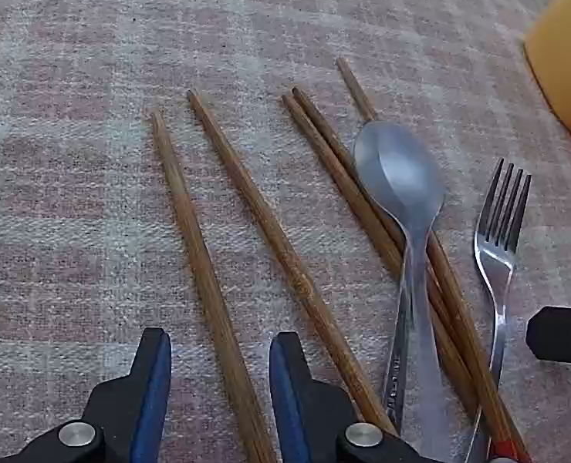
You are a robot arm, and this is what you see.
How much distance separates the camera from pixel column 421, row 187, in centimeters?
17.4 cm.
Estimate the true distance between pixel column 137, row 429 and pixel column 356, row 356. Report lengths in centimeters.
Straight line: 9.0 cm.
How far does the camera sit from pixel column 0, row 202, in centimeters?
Its depth is about 13.1 cm.
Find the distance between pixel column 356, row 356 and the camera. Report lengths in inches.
It's about 6.0 in away.
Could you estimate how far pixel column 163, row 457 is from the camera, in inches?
Estimated at 4.7 in.
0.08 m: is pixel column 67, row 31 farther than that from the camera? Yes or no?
yes
